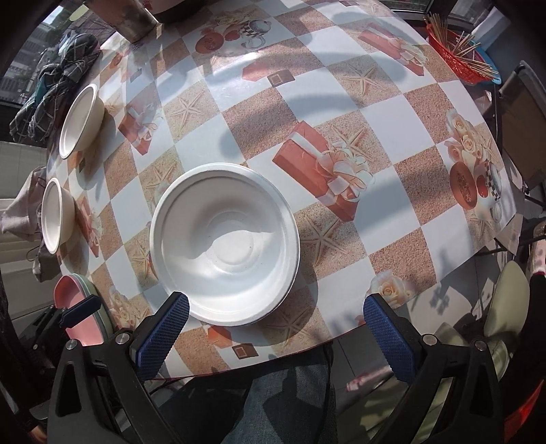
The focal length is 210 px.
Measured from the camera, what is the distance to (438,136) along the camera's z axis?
0.155m

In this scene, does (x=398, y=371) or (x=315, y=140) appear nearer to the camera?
(x=398, y=371)

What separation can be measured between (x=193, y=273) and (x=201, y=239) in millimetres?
34

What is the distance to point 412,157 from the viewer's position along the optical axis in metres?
0.165

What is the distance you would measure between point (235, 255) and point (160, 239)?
72 mm

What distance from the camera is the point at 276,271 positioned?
0.163m

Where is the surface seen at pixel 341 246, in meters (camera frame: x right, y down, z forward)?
(0.059, 0.012, 0.183)

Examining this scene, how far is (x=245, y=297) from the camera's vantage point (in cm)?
17.6

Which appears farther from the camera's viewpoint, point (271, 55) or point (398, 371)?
point (271, 55)

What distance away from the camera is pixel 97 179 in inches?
8.79

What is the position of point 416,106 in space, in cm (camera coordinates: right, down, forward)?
(15.1, -13.5, 15.7)

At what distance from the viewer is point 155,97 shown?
0.202 meters

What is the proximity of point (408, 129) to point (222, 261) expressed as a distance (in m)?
0.231

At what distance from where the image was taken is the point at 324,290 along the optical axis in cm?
18.7

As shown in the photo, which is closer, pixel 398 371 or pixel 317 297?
pixel 398 371

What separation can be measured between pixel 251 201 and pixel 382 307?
13.8 cm

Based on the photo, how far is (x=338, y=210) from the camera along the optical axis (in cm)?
18.2
